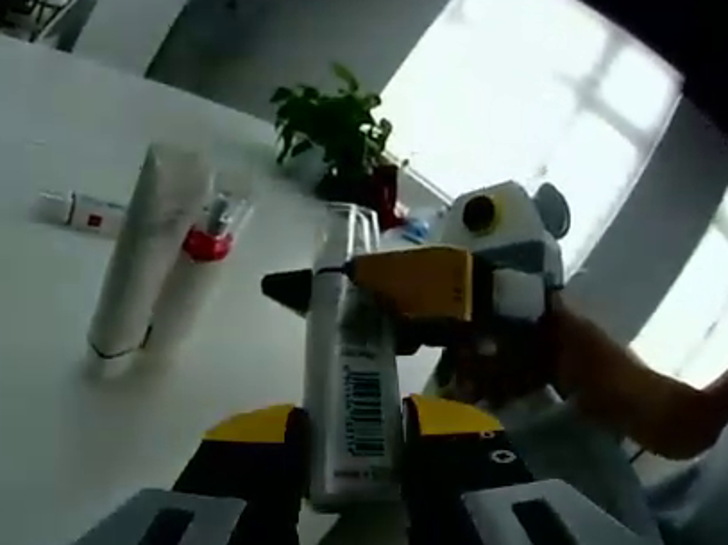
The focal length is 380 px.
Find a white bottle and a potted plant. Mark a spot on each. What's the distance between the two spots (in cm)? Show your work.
White bottle: pixel (172, 190), depth ≈ 18.4 cm
Potted plant: pixel (335, 124), depth ≈ 102.4 cm
Offset in the image plane ≈ 27.1 cm
Depth offset = 102.4 − 18.4 = 84.0 cm
Straight-line distance = √(offset in the image plane² + depth offset²) = √(27.1² + 84.0²) = 88.3 cm
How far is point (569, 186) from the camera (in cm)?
212.1
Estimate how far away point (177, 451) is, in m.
0.21
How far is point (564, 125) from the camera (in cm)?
212.3
